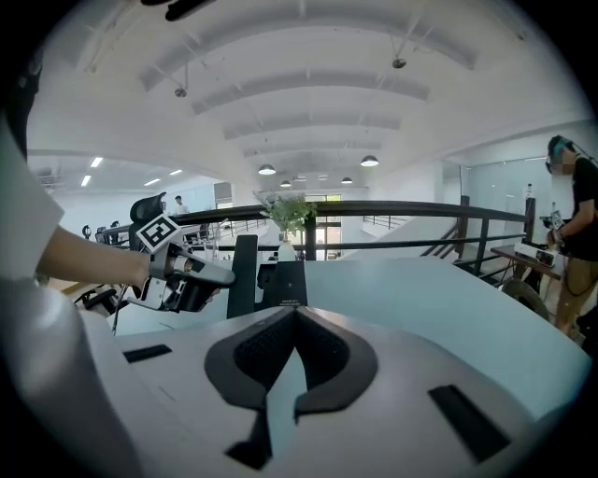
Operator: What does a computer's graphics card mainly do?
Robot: Renders images for the display
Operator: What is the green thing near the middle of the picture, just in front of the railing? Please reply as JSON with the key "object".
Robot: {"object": "plant"}
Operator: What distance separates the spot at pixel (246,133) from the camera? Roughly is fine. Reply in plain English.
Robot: About 13 feet.
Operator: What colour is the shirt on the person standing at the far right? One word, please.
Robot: Black
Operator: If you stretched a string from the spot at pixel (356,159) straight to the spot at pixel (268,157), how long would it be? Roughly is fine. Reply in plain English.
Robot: I get 12 feet.
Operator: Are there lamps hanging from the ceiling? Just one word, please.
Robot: Yes
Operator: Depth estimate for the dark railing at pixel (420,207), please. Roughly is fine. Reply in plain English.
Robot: It's about 2 feet away.
